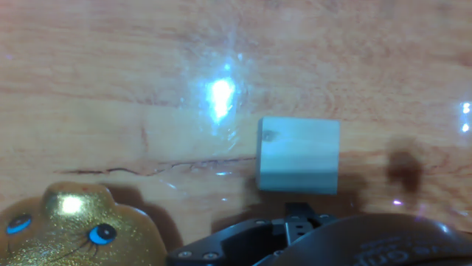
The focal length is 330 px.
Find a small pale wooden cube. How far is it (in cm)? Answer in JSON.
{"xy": [297, 140], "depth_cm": 22.2}
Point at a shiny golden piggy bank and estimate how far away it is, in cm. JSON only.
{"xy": [66, 228], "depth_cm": 17.5}
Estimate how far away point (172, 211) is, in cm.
26.1
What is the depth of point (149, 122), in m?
0.261
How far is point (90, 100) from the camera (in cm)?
26.1
